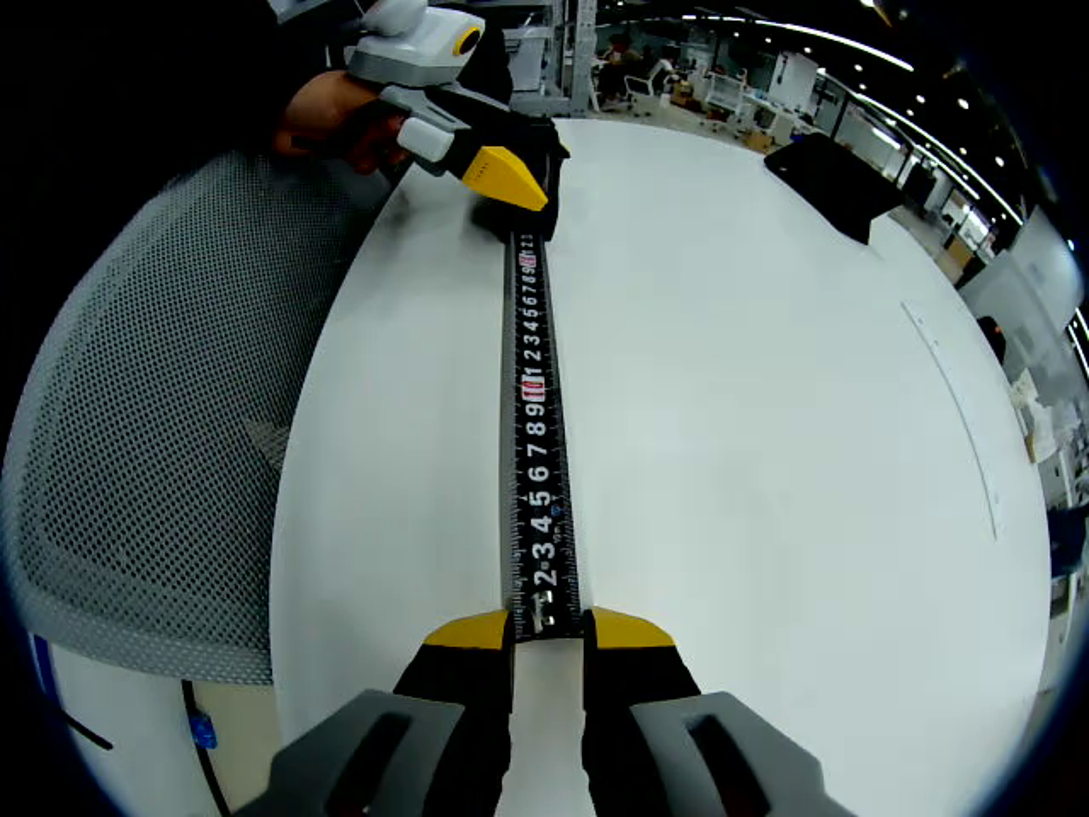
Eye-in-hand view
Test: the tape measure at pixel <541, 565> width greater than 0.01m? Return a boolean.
True

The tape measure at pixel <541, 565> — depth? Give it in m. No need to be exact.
The tape measure at pixel <541, 565> sits about 0.12m away.

